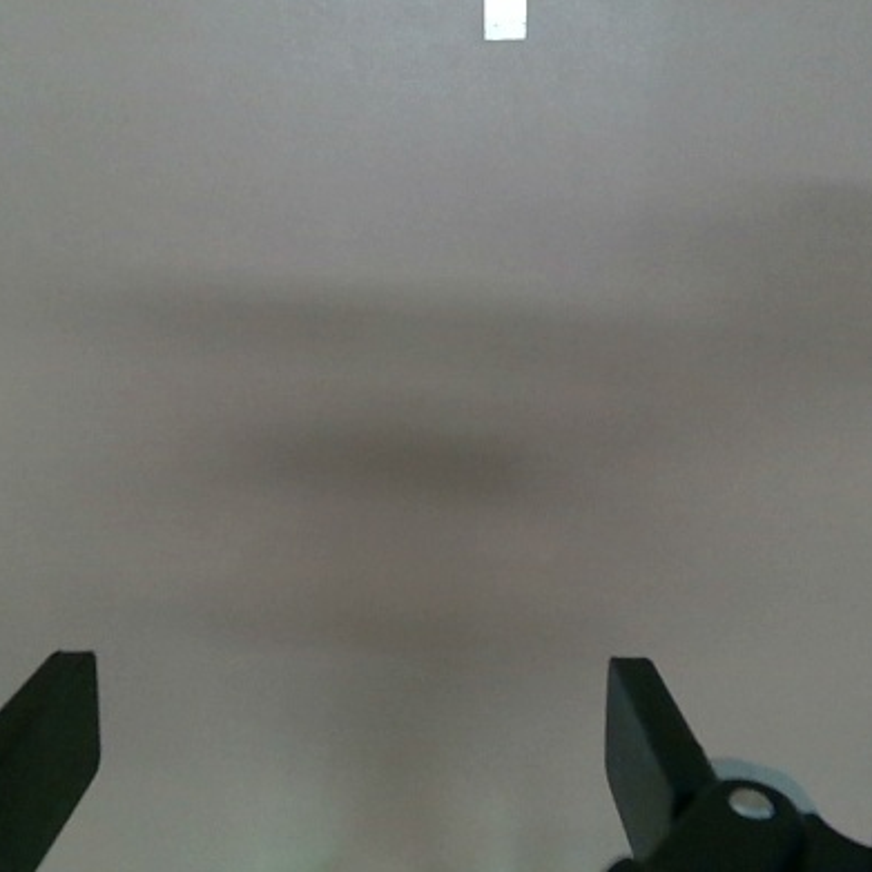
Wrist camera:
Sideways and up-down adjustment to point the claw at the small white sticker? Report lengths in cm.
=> right by 6.4 cm, up by 23.0 cm
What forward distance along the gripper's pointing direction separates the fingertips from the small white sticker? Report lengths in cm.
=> 35.1 cm
